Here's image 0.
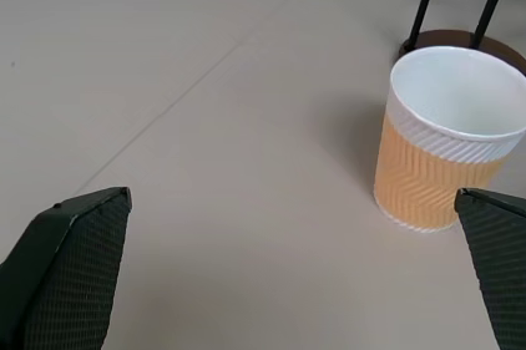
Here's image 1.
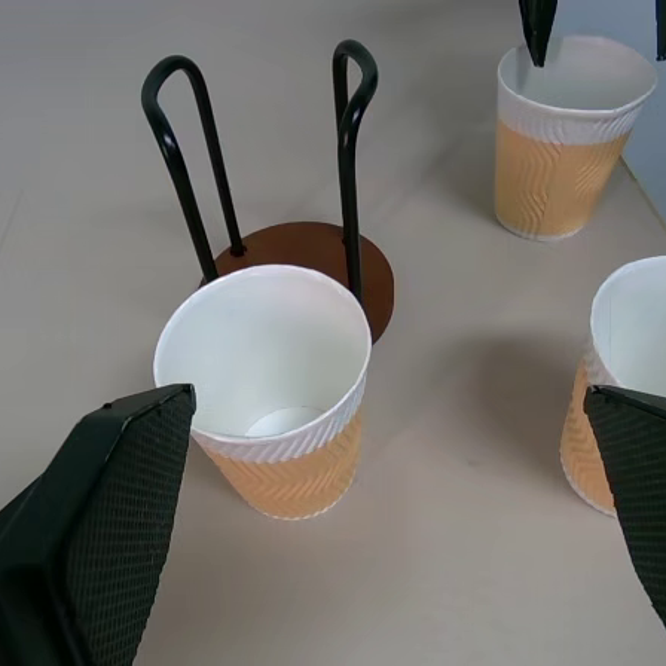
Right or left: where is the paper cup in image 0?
right
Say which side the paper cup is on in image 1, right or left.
right
